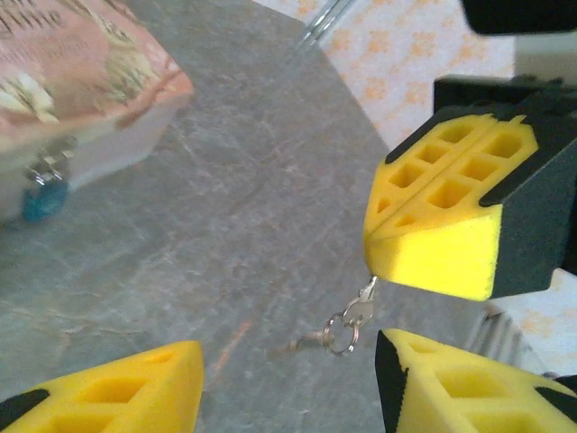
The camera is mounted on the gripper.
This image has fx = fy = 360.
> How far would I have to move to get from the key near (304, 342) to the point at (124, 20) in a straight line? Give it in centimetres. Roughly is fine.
Straight line: 30 cm.
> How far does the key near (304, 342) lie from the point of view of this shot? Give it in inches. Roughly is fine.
Roughly 13 in from the viewpoint.
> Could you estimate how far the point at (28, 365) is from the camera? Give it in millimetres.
192 mm or so.
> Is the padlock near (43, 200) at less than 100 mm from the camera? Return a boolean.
False
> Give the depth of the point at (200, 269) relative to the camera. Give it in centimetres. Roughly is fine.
29 cm or so.
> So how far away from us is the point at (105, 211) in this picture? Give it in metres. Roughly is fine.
The depth is 0.27 m.
